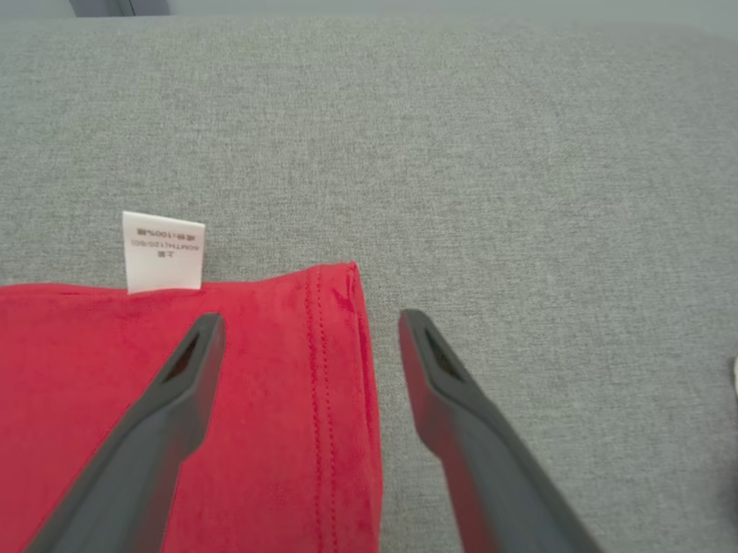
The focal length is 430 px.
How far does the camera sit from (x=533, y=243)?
0.201 m

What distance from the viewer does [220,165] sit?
0.608 ft

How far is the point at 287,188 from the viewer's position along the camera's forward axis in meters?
0.187

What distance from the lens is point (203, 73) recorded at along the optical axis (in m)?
0.209

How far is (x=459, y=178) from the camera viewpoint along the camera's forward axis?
20.8 centimetres

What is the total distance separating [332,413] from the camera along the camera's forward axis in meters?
0.146

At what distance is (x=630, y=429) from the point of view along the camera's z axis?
0.579ft

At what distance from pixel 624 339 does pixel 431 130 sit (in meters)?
0.122

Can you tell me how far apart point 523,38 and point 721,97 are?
11.5 cm

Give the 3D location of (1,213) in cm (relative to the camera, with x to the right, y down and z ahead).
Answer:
(-15.1, -2.7, 15.5)

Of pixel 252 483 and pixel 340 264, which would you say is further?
pixel 340 264

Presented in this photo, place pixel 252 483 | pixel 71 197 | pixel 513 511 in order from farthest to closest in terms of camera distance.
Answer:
1. pixel 71 197
2. pixel 252 483
3. pixel 513 511

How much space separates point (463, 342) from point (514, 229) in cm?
5.9

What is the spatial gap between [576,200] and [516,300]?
0.062 meters

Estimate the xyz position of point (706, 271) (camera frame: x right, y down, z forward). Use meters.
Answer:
(0.146, -0.002, 0.215)

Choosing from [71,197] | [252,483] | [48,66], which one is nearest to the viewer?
[252,483]

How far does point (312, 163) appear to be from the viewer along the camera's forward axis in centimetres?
19.5

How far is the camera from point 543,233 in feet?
0.670

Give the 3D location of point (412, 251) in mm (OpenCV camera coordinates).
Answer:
(17, -10, 186)

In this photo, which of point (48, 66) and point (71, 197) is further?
point (48, 66)

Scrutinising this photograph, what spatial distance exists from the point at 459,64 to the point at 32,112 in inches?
8.51

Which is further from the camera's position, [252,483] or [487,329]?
[487,329]

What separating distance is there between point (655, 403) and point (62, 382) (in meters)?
0.220
